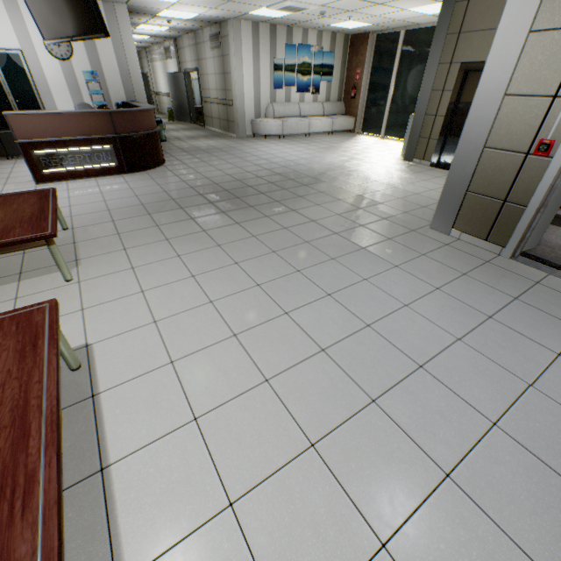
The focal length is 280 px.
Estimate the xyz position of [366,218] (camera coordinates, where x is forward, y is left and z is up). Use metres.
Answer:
(4.30, -1.32, 0.95)

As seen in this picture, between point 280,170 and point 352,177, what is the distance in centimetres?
168

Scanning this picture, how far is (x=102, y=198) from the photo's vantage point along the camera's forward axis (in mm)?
4855

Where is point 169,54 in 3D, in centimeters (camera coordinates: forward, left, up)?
(1377, 544, 1108)

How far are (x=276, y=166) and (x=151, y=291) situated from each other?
5.32 meters

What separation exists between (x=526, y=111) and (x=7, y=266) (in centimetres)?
568

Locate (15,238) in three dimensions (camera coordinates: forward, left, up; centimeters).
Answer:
(242, 229, 36)

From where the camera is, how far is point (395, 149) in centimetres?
912

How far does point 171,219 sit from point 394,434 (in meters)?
3.84

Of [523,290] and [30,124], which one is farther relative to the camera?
[30,124]

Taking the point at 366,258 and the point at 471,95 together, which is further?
the point at 471,95

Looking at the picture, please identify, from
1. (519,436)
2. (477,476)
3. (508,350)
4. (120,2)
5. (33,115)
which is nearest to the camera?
(477,476)

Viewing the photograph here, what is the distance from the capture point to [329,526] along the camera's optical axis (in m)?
1.29

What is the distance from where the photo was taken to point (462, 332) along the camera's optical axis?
7.63 ft

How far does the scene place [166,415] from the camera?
1705 millimetres

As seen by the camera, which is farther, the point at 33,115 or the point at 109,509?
the point at 33,115

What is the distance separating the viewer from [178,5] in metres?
7.21

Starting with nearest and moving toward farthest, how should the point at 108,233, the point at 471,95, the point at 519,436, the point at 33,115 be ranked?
the point at 519,436
the point at 108,233
the point at 33,115
the point at 471,95

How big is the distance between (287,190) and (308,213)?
1.19m

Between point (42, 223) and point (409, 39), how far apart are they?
11969 mm

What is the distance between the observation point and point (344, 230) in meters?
3.95

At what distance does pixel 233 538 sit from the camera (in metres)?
1.25

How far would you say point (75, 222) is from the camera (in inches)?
158
